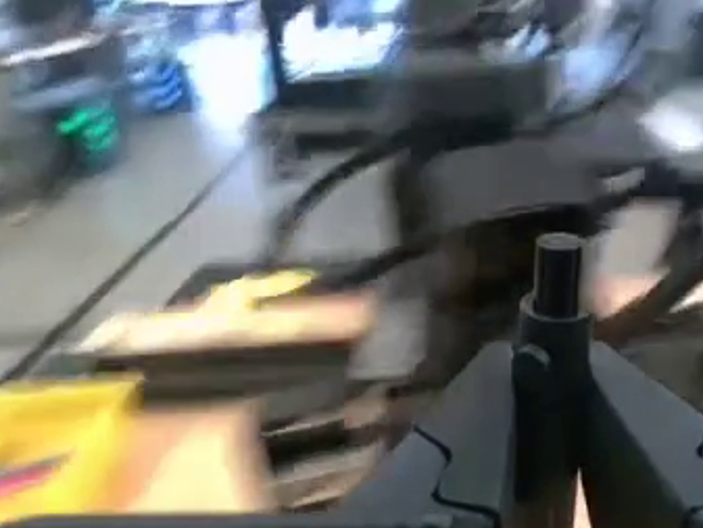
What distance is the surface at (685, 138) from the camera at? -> 90.1 cm
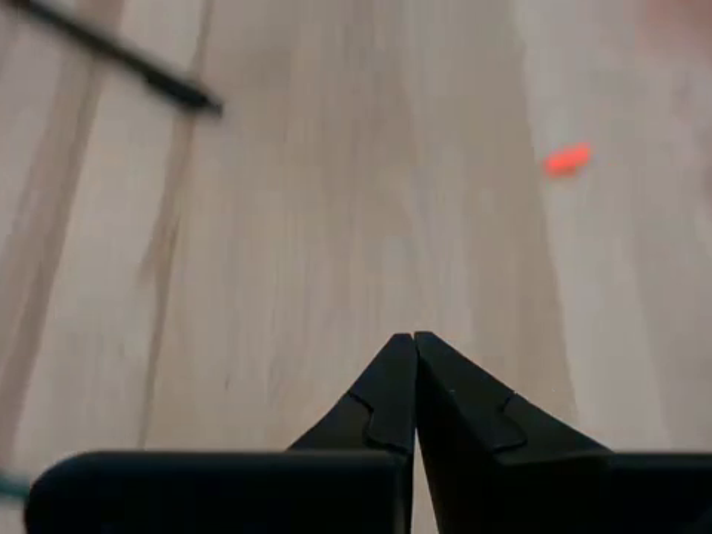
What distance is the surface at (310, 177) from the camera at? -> 24.3 cm
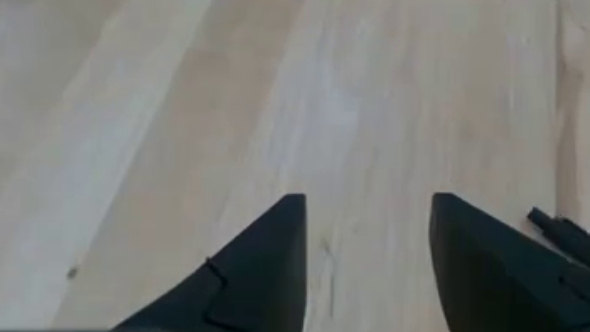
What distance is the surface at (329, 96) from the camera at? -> 26.4 cm
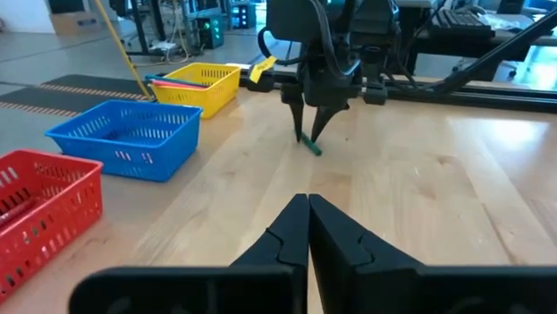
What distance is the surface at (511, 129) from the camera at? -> 45.7 cm
